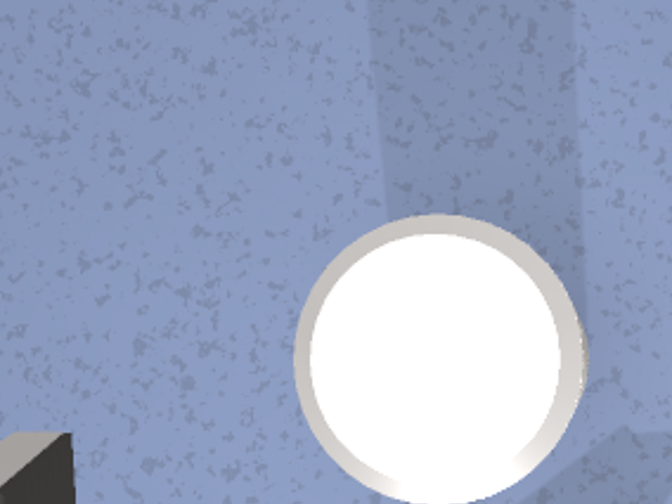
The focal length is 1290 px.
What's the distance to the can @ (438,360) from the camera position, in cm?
22.9 centimetres
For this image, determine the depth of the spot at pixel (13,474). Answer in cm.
13.6 centimetres
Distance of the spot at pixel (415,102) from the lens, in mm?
371 millimetres
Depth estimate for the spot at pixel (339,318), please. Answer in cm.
23.3 centimetres
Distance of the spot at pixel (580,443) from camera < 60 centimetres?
yep
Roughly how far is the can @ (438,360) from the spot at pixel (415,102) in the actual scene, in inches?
6.1 inches
